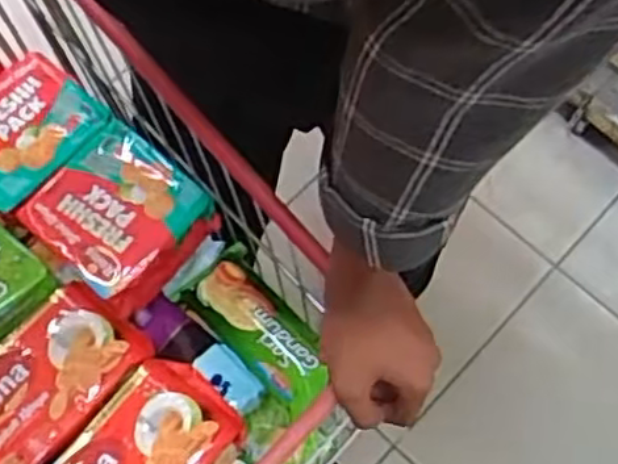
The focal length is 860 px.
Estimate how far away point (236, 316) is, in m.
0.78
